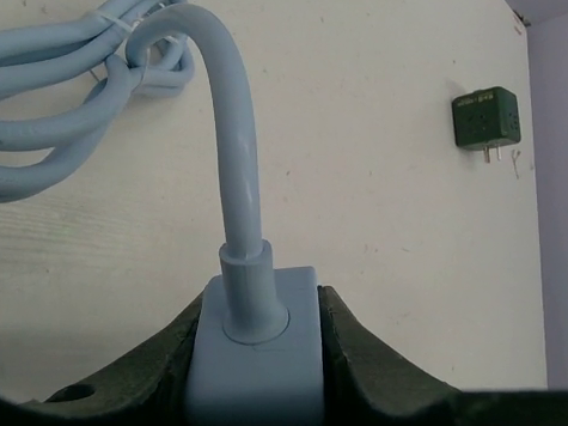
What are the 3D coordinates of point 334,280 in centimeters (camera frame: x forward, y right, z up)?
(34.6, 3.7, -5.0)

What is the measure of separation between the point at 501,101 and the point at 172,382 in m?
0.504

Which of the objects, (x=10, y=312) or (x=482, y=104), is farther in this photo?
(x=482, y=104)

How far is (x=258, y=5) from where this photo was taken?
0.321m

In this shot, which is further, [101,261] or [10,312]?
[101,261]

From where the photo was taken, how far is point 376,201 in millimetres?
396

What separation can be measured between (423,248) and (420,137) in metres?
0.112

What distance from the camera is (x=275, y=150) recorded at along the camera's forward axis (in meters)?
0.317

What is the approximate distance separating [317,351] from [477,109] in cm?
48.3

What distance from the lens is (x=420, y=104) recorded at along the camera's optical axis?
0.474 metres

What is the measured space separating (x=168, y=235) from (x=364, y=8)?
0.949ft

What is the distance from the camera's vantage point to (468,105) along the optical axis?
0.513 m

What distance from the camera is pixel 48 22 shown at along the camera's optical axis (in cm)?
21.9

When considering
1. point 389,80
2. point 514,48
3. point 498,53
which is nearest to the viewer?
point 389,80

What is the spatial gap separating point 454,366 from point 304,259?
246mm

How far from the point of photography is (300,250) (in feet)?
1.062

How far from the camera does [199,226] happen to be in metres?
0.266

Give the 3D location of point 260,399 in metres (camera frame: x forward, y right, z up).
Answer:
(0.084, -0.004, -0.034)

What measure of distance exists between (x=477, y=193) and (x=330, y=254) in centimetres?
29.3

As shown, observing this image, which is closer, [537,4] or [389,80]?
[389,80]

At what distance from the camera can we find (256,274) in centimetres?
9.5

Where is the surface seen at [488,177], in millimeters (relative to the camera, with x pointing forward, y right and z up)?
(585, 260, 45)

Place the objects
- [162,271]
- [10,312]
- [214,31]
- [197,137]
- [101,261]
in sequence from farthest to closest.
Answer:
[197,137] → [162,271] → [101,261] → [10,312] → [214,31]
